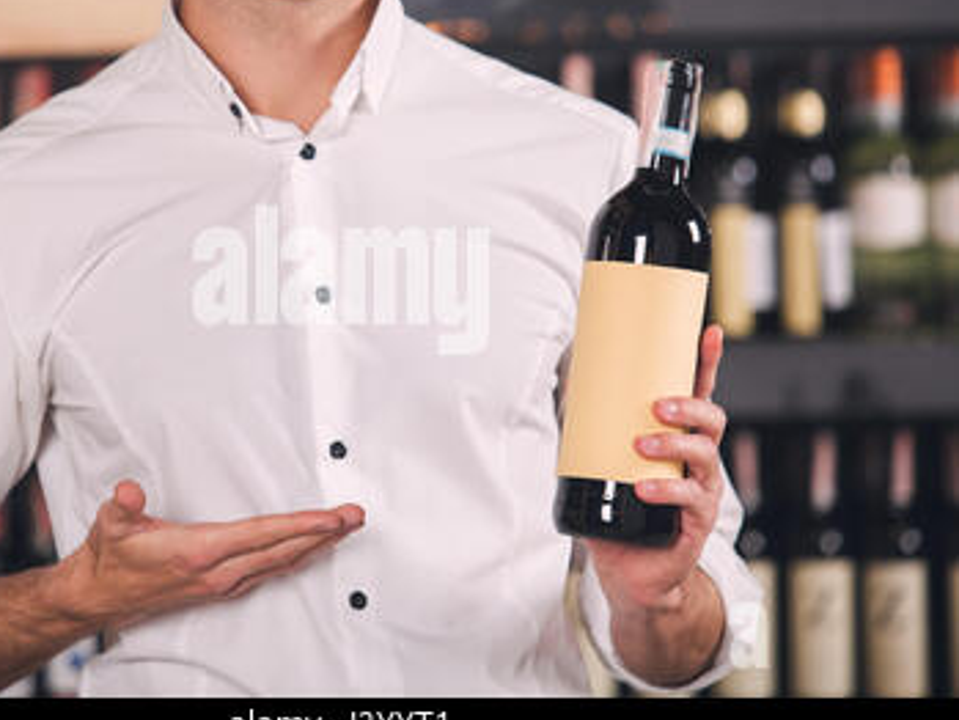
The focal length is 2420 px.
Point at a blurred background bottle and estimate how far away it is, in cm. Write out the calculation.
Location: (886, 201)
Edges: (875, 50), (894, 331)
Apparent span = √((894 − 875)² + (331 − 50)²) = 282 px
True span ≈ 28.4 cm
Depth = focal length × true span / apparent span = 2420 × 28.4 / 282 = 243.7 cm
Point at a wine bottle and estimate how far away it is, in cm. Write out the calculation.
Location: (644, 342)
Edges: (600, 534), (677, 61)
Apparent span = √((677 − 600)² + (534 − 61)²) = 479 px
True span ≈ 30.0 cm
Depth = focal length × true span / apparent span = 2420 × 30.0 / 479 = 151.6 cm
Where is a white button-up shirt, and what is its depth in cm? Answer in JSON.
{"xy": [256, 369], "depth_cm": 167.5}
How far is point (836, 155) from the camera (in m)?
2.55
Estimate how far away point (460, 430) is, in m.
1.68
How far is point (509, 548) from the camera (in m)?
1.69
